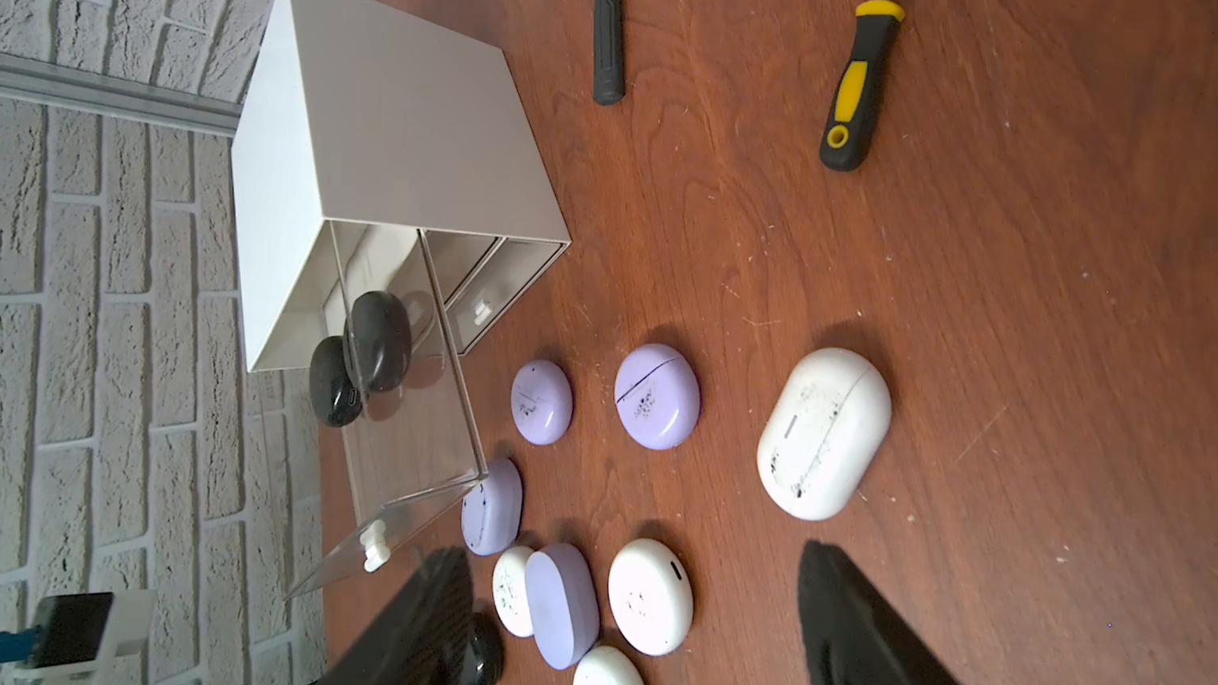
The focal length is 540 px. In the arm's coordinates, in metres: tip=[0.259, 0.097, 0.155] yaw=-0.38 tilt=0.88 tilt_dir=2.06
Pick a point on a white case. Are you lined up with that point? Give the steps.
White case: pixel (821, 436)
Going straight down, the gripper lands at: (907, 436)
Gap right in the picture ≈ -0.022 m
Gap up in the picture ≈ 0.000 m
Picture right, in the arm's axes = (cos(yaw), sin(yaw)) = (cos(-0.38), sin(-0.38)) = (0.929, -0.371)
Picture up, in the arm's axes = (-sin(yaw), cos(yaw)) = (0.371, 0.929)
Move = gap right × picture right + gap up × picture up = -0.022 × (0.929, -0.371) + 0.000 × (0.371, 0.929) = (-0.020, 0.008) m
Goal = tip + move = (0.259, 0.097) + (-0.020, 0.008) = (0.239, 0.105) m
Length of the move = √((-0.020)² + 0.008²) = 0.022 m
Lined up (within 0.02 m)? 0.022 ≥ 0.02, so no
